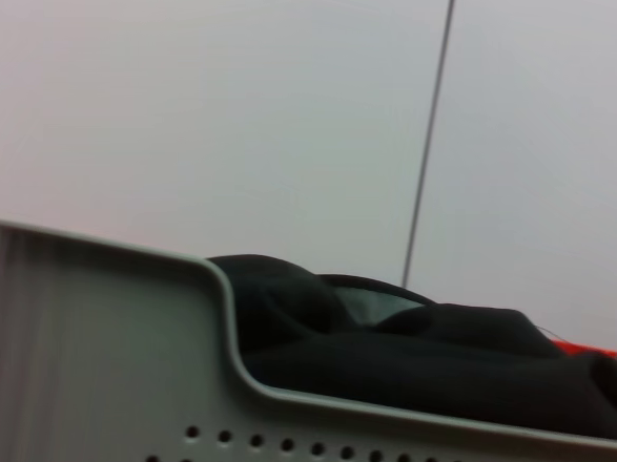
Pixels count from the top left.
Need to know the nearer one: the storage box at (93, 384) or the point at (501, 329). the storage box at (93, 384)
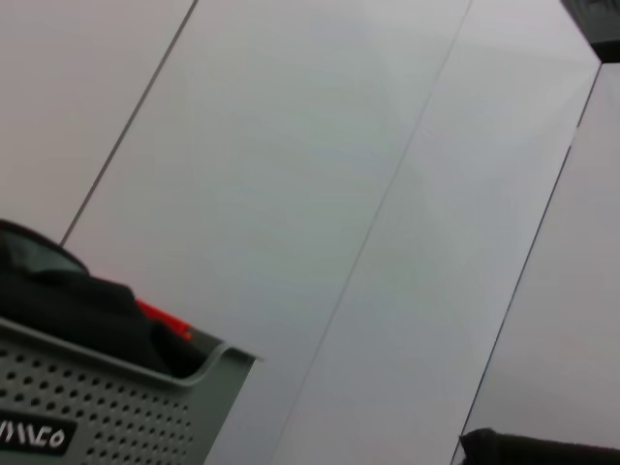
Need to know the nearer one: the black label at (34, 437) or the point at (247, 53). the black label at (34, 437)
